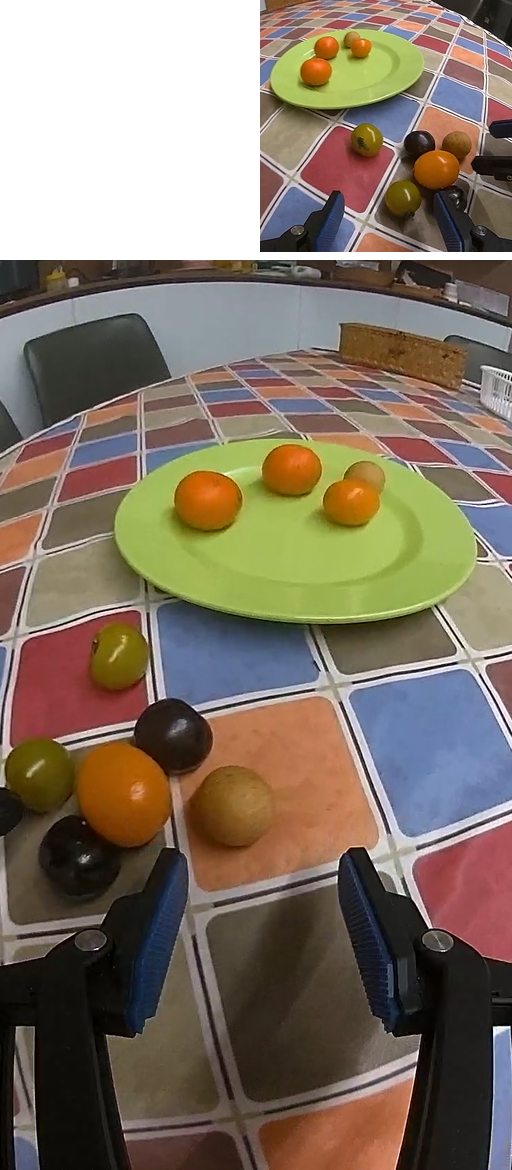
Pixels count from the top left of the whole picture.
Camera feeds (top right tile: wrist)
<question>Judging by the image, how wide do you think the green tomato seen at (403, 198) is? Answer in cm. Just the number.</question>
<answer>2.6</answer>
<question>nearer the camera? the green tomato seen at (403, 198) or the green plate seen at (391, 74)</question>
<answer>green tomato</answer>
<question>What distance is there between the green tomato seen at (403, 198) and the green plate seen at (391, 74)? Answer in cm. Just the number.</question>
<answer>17.2</answer>
